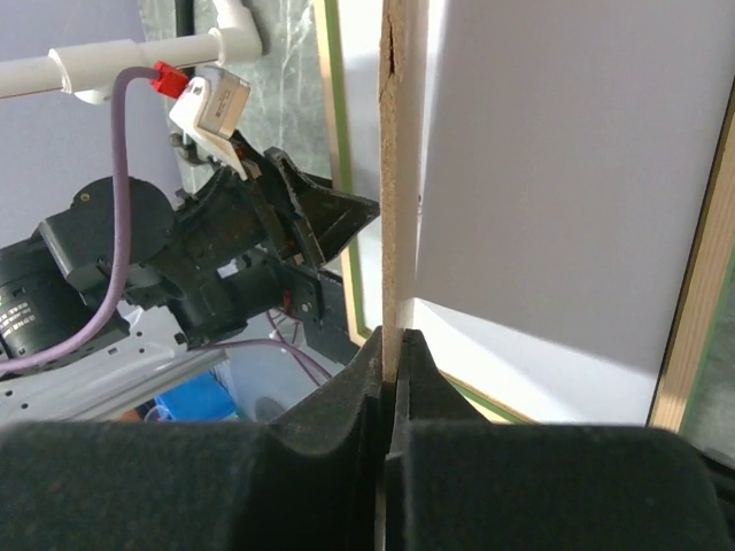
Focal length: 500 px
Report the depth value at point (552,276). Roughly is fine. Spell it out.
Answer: three hundred fifty-one millimetres
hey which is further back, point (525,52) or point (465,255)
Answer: point (465,255)
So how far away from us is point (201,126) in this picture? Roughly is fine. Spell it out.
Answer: three hundred forty-seven millimetres
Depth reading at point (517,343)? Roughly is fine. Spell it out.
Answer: four hundred two millimetres
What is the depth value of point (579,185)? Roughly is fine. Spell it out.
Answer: three hundred ten millimetres
